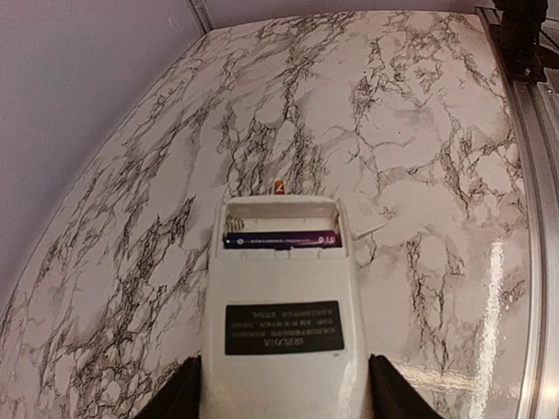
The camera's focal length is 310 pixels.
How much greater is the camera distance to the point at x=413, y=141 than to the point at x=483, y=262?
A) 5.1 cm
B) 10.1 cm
B)
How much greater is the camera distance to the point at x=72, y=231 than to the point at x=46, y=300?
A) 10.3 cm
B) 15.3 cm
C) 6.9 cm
C)
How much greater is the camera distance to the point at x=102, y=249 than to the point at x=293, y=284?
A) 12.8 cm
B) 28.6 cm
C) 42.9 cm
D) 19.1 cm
B)
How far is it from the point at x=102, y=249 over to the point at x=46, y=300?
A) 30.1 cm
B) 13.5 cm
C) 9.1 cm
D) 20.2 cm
B)
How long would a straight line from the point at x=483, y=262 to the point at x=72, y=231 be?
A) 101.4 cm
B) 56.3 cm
B)
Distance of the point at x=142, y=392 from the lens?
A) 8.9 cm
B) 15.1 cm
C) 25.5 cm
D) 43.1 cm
C)
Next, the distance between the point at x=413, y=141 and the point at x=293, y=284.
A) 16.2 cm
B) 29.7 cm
B)
